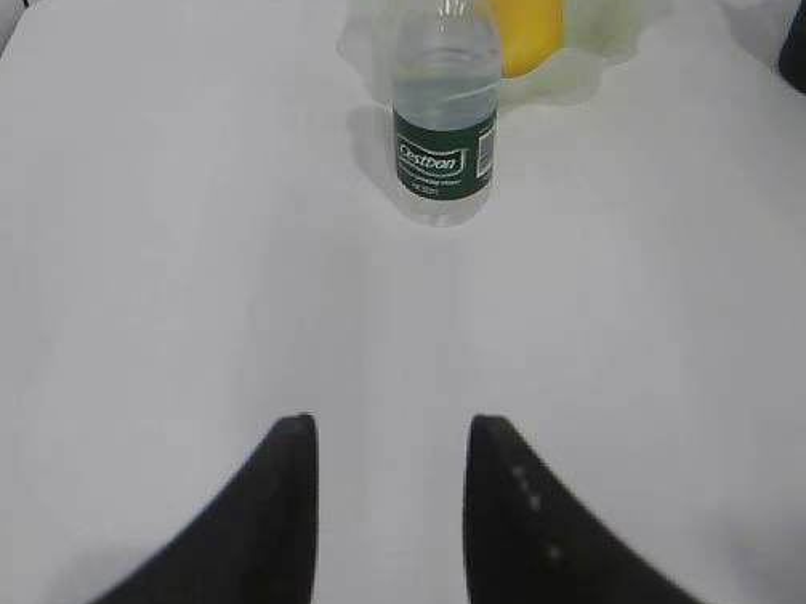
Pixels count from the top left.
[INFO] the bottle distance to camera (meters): 0.398
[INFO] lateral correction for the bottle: right
